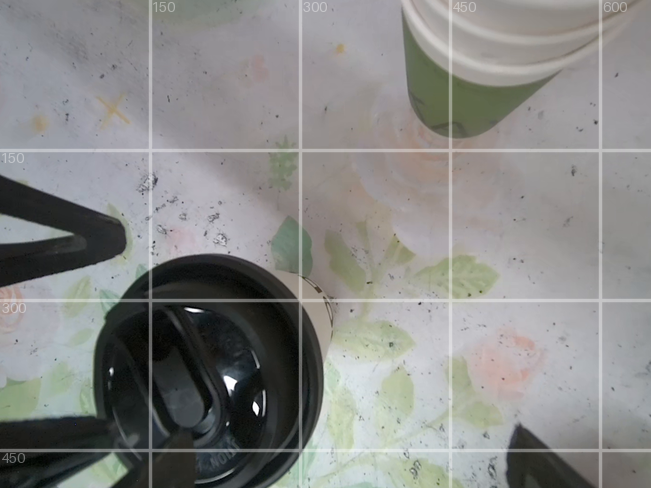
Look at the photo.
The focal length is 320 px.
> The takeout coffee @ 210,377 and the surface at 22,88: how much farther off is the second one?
171 mm
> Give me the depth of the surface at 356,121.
223 mm
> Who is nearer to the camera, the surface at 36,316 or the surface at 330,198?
the surface at 330,198
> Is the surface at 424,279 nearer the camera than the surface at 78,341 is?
yep
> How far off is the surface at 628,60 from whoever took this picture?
189 mm
